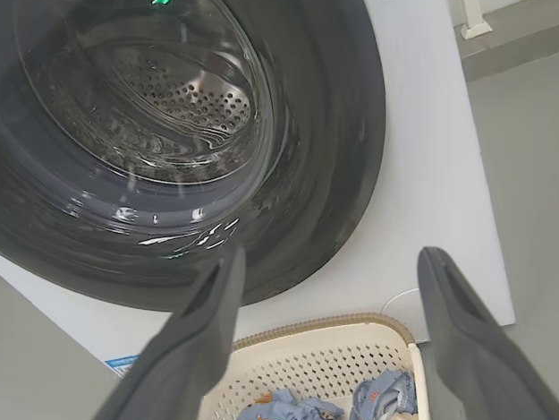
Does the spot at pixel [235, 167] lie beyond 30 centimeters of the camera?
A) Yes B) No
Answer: A
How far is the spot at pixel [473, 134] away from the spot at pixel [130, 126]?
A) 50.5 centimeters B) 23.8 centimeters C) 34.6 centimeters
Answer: C
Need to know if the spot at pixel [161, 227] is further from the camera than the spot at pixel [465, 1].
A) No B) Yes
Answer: A
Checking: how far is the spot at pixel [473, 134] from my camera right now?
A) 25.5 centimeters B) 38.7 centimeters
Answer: B
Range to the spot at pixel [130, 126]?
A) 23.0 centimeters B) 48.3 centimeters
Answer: B
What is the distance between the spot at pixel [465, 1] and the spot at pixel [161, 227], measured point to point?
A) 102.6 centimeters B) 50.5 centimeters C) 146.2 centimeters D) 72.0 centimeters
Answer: A
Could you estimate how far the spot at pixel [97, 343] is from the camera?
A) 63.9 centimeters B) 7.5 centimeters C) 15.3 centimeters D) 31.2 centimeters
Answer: A
